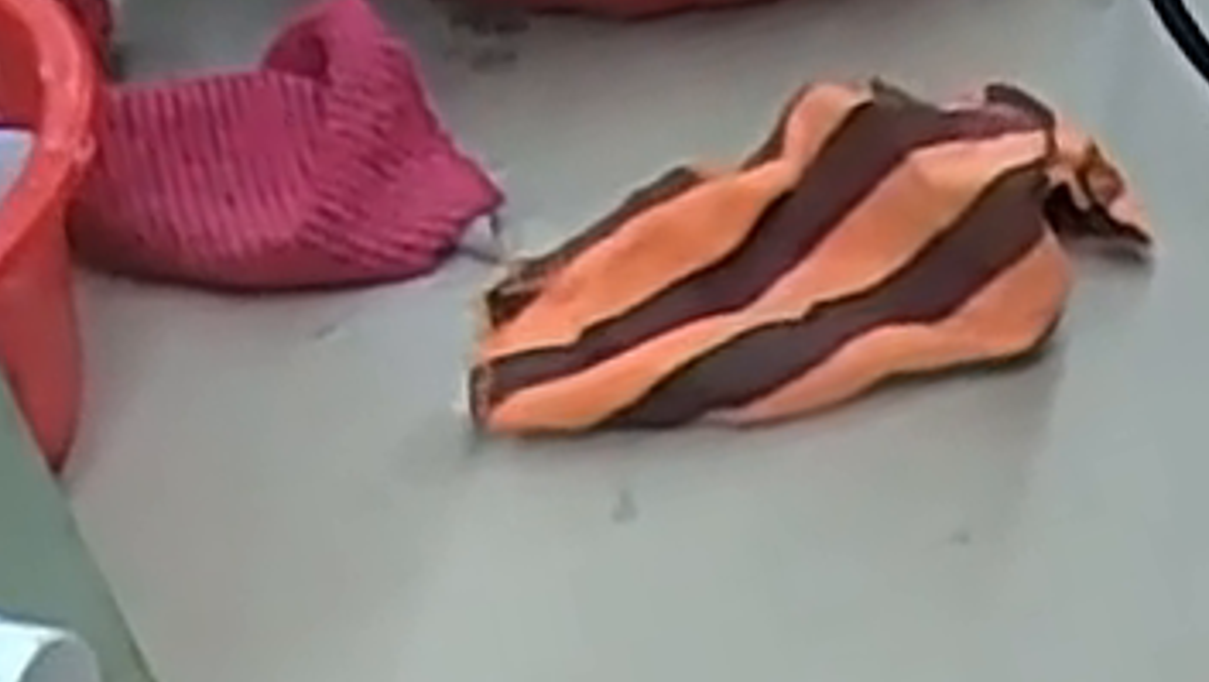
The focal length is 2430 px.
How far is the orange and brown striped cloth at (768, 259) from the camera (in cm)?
45.8
